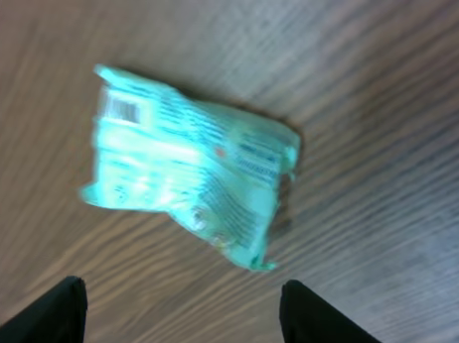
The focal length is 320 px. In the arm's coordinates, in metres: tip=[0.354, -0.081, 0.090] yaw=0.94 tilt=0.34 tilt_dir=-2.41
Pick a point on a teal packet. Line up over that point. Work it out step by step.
Teal packet: pixel (196, 158)
Spot straight below the gripper: (231, 214)
Gap right in the picture ~ -0.020 m
Gap up in the picture ~ 0.021 m
Picture right, in the arm's axes = (cos(yaw), sin(yaw)) = (cos(0.94), sin(0.94)) = (0.590, 0.808)
Picture up, in the arm's axes = (-sin(yaw), cos(yaw)) = (-0.808, 0.590)
Move = gap right * picture right + gap up * picture up = -0.020 * (0.590, 0.808) + 0.021 * (-0.808, 0.590) = (-0.029, -0.004) m
Goal = tip + move = (0.354, -0.081) + (-0.029, -0.004) = (0.325, -0.085) m
Distance to move = sqrt((-0.029)**2 + (-0.004)**2) = 0.029 m
Lined up before moving (within 0.02 m)? 0.029 >= 0.02, so no
